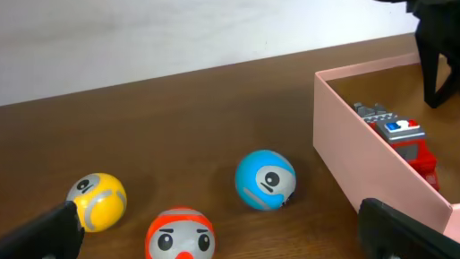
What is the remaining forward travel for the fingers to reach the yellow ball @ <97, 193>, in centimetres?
Around 14.4 centimetres forward.
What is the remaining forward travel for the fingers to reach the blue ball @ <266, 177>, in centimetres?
Around 14.1 centimetres forward.
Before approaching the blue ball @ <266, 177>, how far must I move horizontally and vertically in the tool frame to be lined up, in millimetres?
To center the blue ball @ <266, 177> on the tool axis, the gripper moves 40 millimetres to the right and 97 millimetres down.
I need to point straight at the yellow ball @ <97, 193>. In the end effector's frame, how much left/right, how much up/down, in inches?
You'd move 4.7 inches to the left and 4.7 inches down.
